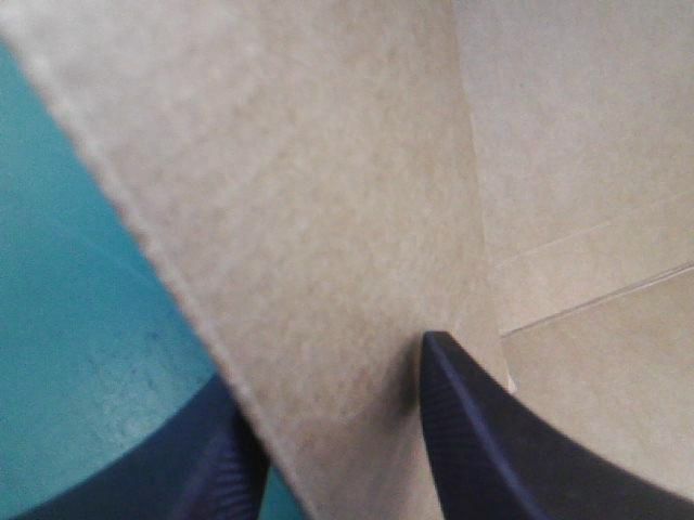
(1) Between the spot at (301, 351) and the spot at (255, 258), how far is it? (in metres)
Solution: Estimated: 0.019 metres.
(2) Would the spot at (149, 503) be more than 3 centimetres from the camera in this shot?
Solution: yes
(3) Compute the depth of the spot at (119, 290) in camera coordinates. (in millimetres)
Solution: Somewhere near 217 millimetres.
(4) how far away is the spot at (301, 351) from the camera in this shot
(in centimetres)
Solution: Somewhere near 8.5 centimetres.
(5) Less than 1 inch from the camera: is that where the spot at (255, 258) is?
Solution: no
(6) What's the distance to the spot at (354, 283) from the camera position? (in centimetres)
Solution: Its depth is about 10.0 centimetres.
